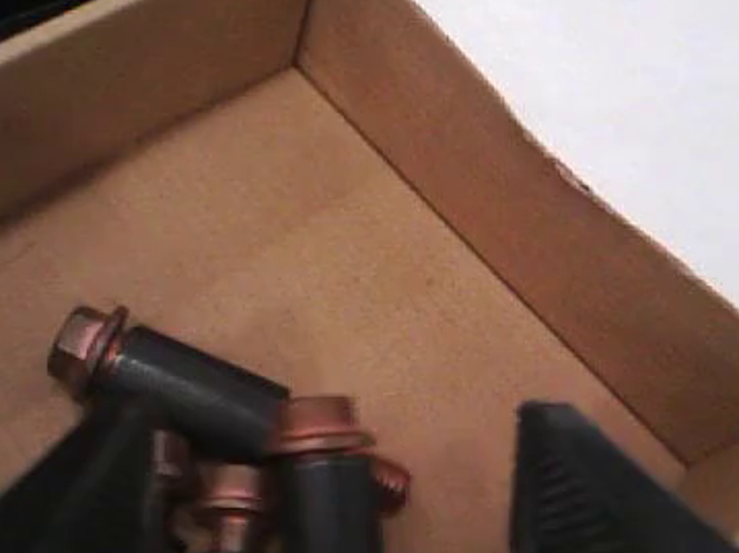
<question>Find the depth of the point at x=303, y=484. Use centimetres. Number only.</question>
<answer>18.5</answer>
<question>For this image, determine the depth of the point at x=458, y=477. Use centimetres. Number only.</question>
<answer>21.5</answer>
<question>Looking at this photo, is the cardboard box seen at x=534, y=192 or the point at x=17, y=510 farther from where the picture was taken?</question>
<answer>cardboard box seen at x=534, y=192</answer>
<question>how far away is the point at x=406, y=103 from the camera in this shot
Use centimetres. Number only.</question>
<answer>22.8</answer>
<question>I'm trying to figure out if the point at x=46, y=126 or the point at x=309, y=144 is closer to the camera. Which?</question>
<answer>point at x=46, y=126</answer>
